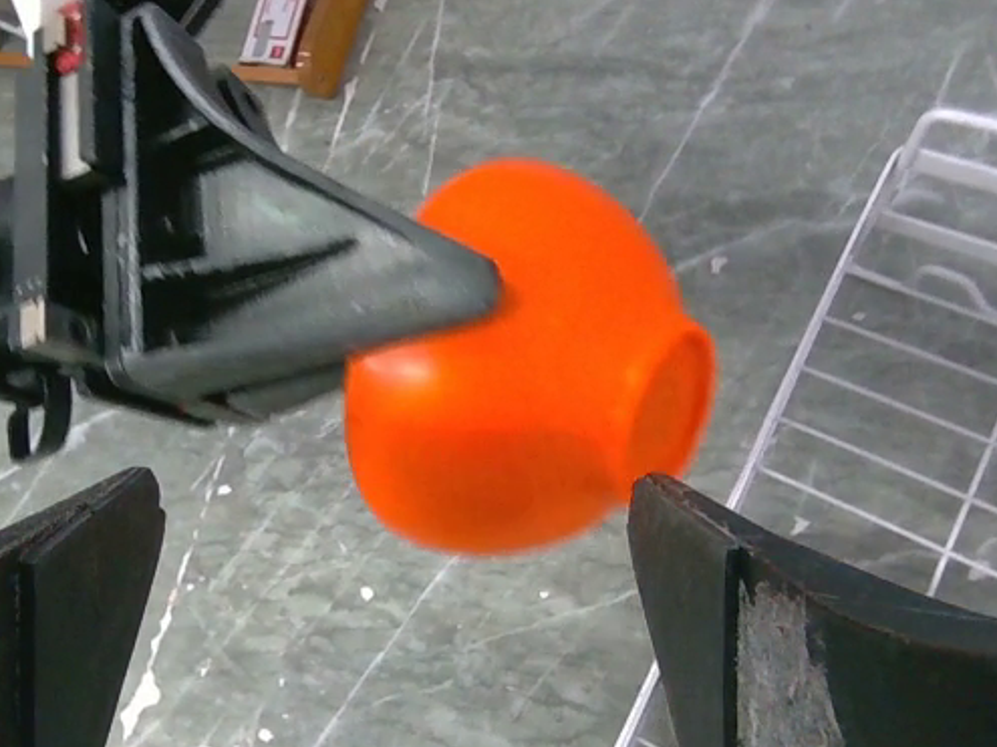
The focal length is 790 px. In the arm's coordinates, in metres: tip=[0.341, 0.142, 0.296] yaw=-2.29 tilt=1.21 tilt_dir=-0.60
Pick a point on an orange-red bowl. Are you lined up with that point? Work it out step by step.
Orange-red bowl: pixel (520, 365)
Where the gripper would land if lowered vertically: (454, 509)
Error right in the picture: about 0.018 m
Error up in the picture: about 0.028 m
Picture right, in the arm's axes = (cos(yaw), sin(yaw)) = (cos(-2.29), sin(-2.29)) = (-0.659, -0.752)
Picture up, in the arm's axes = (-sin(yaw), cos(yaw)) = (0.752, -0.659)
Move = error right * picture right + error up * picture up = 0.018 * (-0.659, -0.752) + 0.028 * (0.752, -0.659) = (0.009, -0.032) m
Target = tip + move = (0.341, 0.142) + (0.009, -0.032) = (0.350, 0.110) m
Length of the move = sqrt(0.009^2 + (-0.032)^2) = 0.033 m
Lined up (within 0.02 m)? 0.033 >= 0.02, so no
